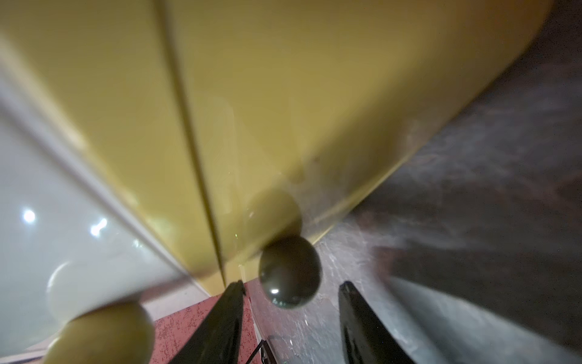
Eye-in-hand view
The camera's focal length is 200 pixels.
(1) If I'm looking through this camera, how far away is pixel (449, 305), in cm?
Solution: 6.7 cm.
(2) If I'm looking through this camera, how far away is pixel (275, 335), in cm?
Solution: 37.0 cm.
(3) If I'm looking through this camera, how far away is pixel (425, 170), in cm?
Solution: 6.5 cm.
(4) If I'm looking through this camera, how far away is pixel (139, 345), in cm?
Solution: 6.7 cm.
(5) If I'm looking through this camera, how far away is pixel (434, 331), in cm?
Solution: 7.3 cm.
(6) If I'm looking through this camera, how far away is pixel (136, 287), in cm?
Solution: 6.5 cm.
